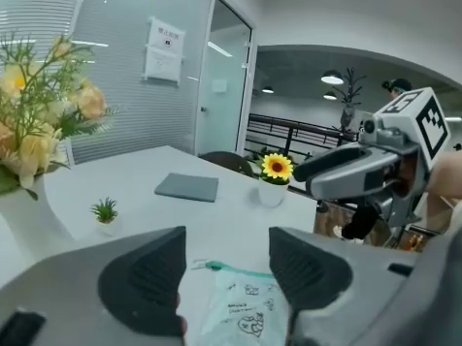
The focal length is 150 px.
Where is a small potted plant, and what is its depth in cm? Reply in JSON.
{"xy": [276, 175], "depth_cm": 43.0}
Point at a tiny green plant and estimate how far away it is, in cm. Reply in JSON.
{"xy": [105, 211], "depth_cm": 26.7}
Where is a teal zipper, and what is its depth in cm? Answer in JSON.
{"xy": [213, 265], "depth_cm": 25.9}
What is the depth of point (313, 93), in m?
3.873
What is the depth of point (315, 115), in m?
4.006
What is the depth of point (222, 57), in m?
2.168
